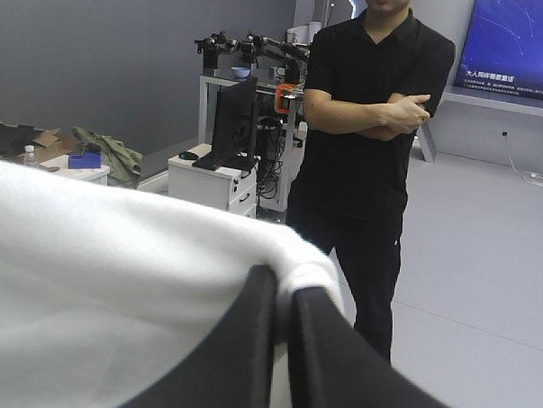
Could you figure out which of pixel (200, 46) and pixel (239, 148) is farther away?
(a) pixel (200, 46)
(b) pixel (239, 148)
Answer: a
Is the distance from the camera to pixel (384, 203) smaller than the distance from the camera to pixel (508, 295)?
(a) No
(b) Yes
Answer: b
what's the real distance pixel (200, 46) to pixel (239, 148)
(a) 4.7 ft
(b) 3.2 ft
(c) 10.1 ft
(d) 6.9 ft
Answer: b
